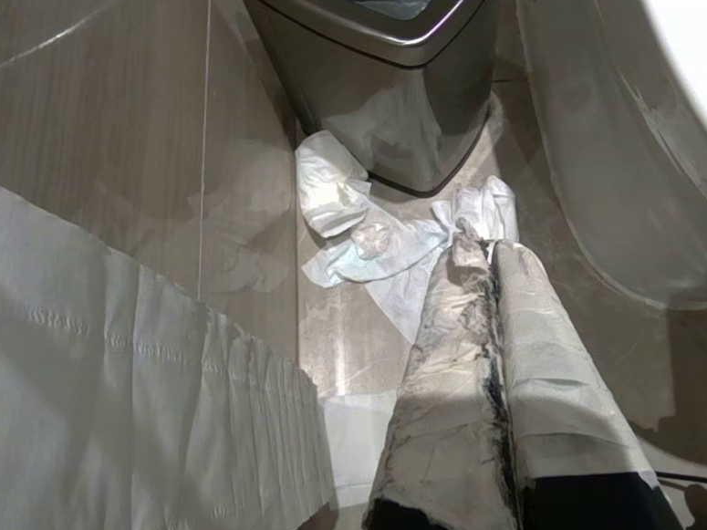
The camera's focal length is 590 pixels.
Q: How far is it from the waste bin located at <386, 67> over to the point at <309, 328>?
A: Approximately 33.0 cm
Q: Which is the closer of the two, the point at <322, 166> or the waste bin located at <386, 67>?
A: The waste bin located at <386, 67>
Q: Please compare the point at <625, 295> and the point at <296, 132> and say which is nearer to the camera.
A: The point at <625, 295>
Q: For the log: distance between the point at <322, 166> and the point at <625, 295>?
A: Approximately 39.7 cm
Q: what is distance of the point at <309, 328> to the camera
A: Approximately 71.8 cm
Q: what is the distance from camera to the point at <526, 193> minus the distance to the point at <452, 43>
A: Approximately 23.3 cm
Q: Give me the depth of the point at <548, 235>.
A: Approximately 71.8 cm
